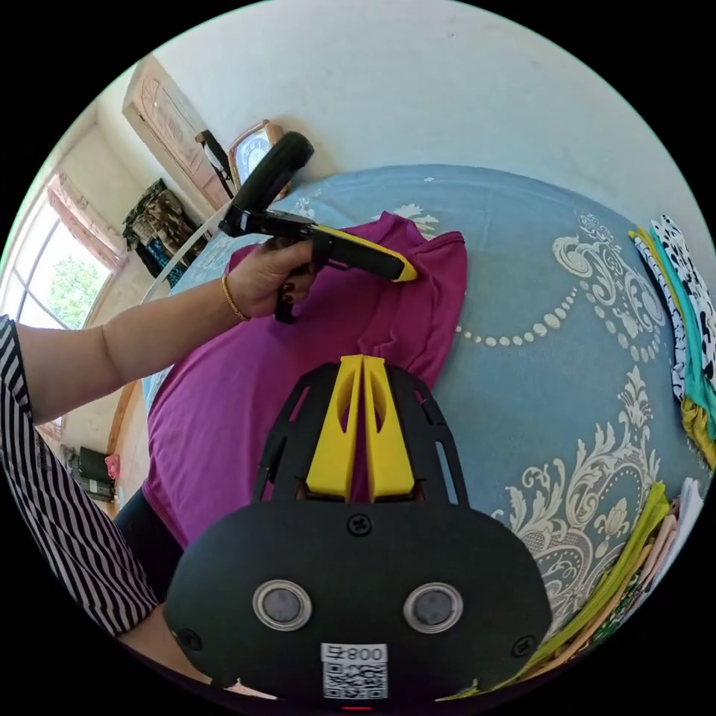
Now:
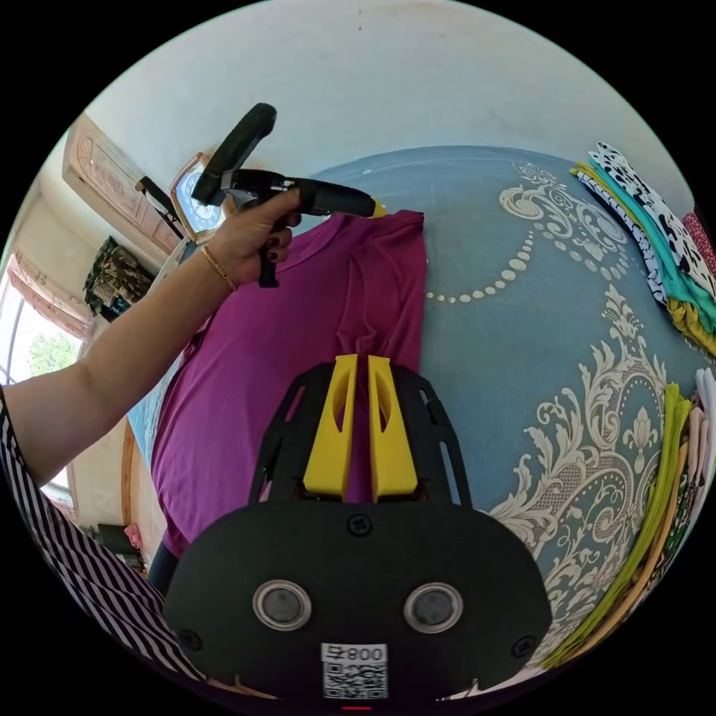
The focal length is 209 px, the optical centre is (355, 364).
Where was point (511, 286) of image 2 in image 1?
[539, 341]
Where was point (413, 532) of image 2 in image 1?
on the gripper
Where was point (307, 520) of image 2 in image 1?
on the gripper
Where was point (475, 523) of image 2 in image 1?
on the gripper
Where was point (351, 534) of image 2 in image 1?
on the gripper
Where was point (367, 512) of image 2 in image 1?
on the gripper
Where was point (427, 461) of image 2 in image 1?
on the gripper
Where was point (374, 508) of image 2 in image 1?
on the gripper
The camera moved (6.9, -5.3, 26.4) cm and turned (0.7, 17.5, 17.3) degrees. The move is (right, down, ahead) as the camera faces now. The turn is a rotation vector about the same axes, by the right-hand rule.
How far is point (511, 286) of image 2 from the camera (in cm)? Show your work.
In image 1: (539, 341)
Lens distortion: too large to triangulate
Depth ≈ 17.5 cm
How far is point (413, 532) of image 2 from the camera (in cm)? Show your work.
In image 1: it moves with the camera, so can't triangulate
Depth ≈ 4.2 cm
